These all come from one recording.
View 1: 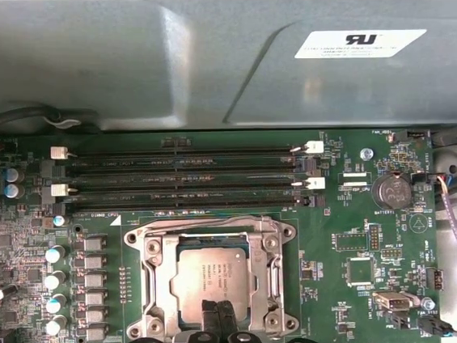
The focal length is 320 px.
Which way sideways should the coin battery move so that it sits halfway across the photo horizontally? Left
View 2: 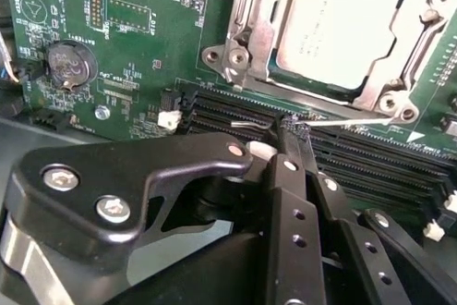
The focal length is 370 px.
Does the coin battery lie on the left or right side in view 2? Left
